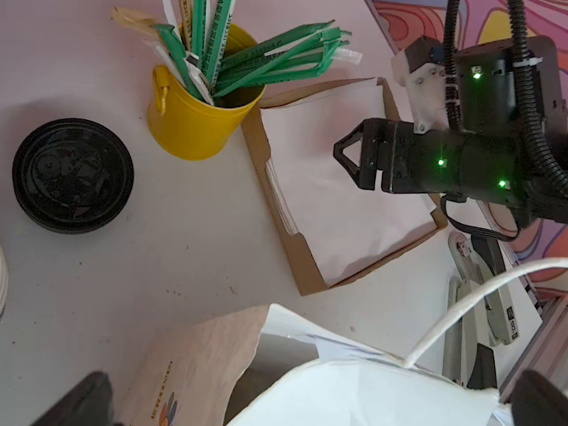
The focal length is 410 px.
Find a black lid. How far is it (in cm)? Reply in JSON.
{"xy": [70, 166], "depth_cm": 36.3}
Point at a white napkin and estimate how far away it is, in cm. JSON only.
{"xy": [355, 225], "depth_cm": 48.2}
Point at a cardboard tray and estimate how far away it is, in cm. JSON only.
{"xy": [311, 284], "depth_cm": 44.1}
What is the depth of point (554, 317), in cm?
66.3
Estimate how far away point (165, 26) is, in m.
0.272
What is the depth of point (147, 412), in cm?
26.9
